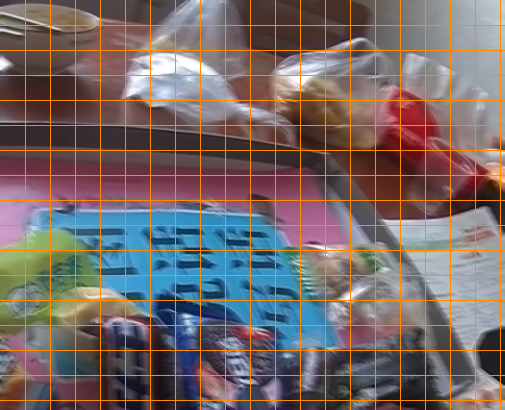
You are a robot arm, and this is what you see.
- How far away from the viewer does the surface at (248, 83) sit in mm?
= 598
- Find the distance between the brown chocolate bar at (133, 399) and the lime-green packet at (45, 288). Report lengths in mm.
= 64
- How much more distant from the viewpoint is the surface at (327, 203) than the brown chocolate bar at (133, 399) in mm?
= 223
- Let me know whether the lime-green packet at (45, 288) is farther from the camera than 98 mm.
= Yes
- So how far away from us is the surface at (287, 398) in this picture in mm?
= 183
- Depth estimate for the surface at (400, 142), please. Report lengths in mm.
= 560
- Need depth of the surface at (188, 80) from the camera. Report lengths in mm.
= 389
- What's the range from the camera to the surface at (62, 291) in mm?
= 185
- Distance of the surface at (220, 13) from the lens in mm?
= 489
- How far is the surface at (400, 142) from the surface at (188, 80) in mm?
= 305
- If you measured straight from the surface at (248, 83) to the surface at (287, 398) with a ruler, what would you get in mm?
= 486
